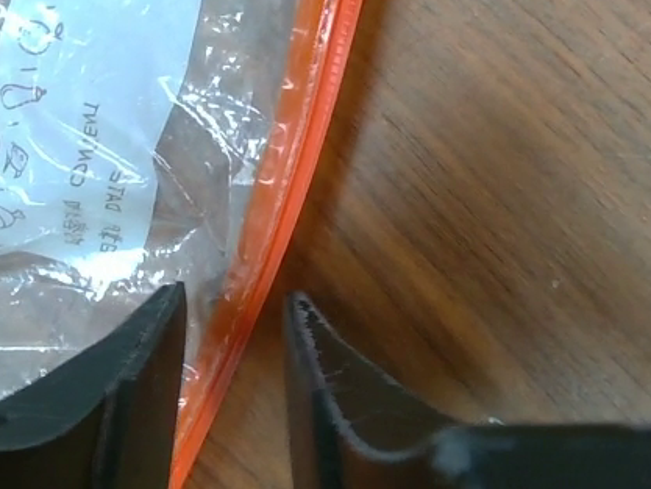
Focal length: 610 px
In this picture, how far from the camera is the spot at (x=595, y=155), in centimetres?
12.5
What's the distance to the spot at (x=111, y=381) from the camera position, in centimetres?
8.9
how far away is the spot at (x=459, y=7) from the camera in this shot
In centimetres, please.
12.5
What's the distance from my viewpoint to the spot at (x=77, y=442), in centimetres?
6.5
Determine whether the spot at (x=222, y=358) or the spot at (x=113, y=381) is closer to the camera.
spot at (x=113, y=381)
Find the depth of the spot at (x=339, y=378). In centimetres, please.
9.5
